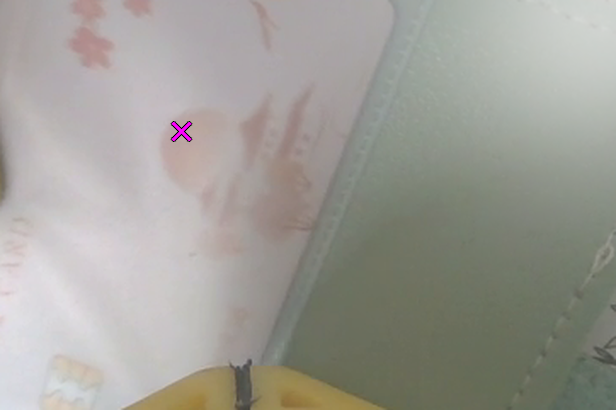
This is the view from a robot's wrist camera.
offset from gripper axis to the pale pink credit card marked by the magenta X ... left by 0.9 cm, then up by 3.2 cm
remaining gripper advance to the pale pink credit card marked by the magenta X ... 2.0 cm
